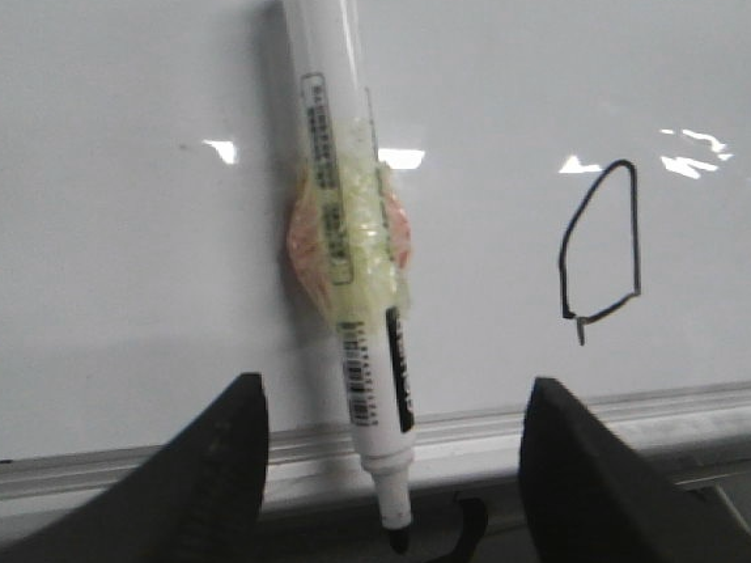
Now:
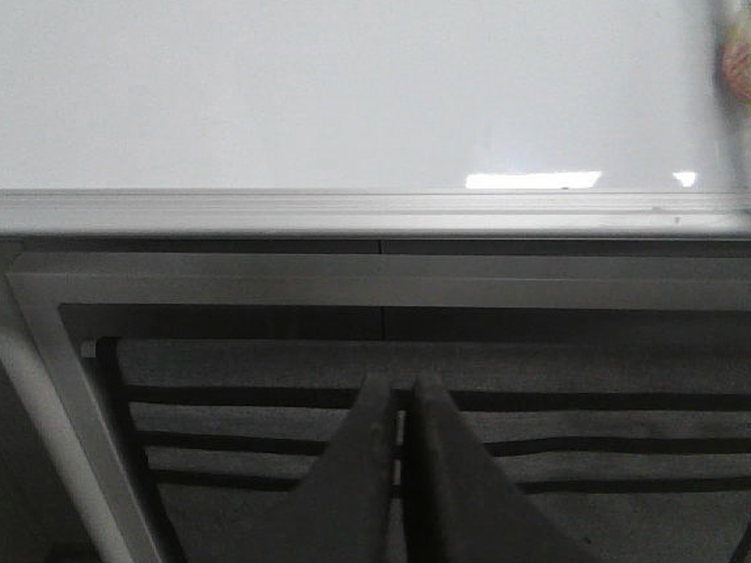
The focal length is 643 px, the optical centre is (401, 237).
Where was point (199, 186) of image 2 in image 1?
out of view
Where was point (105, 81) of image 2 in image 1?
out of view
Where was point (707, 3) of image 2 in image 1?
[267, 134]
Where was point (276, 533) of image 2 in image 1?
on the gripper
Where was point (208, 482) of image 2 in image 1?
out of view
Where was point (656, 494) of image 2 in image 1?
out of view
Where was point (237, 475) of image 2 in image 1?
out of view
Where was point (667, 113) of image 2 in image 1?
[200, 314]
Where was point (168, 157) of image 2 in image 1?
out of view
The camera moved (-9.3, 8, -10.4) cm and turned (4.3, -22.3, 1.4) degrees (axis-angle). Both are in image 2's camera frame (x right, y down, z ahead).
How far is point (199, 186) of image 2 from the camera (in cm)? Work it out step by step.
Same point in image 1: out of view, so can't triangulate
Depth ≈ 27.2 cm
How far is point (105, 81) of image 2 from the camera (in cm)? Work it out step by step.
Same point in image 1: out of view, so can't triangulate
Depth ≈ 27.1 cm
